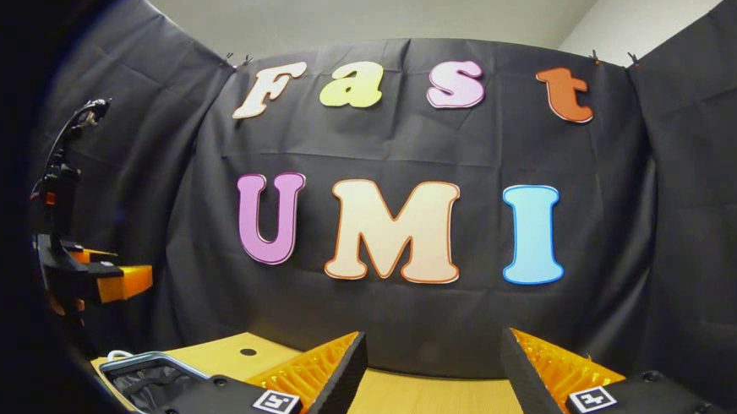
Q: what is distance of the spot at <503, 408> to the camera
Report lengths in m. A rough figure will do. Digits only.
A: 0.44
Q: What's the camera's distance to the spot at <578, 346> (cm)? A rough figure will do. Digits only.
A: 54
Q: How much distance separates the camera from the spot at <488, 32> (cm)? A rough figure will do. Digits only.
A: 186
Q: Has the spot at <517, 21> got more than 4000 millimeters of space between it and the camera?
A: no
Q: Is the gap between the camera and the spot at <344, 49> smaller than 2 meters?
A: yes
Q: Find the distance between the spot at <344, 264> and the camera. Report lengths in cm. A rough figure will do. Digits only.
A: 75
